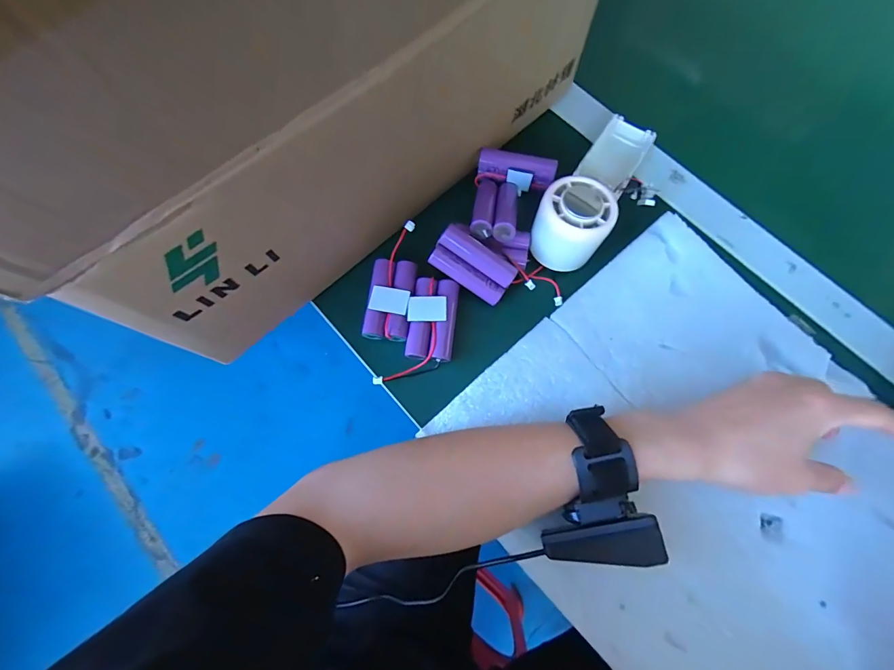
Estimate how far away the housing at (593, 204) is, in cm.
32.4
